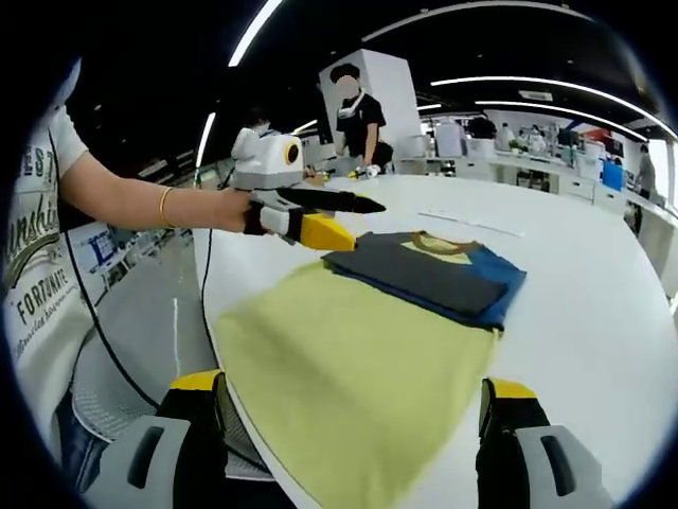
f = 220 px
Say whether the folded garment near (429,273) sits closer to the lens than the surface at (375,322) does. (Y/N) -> N
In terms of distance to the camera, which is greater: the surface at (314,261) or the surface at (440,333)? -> surface at (314,261)
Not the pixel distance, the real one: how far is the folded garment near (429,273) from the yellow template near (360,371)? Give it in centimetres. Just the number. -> 19.1
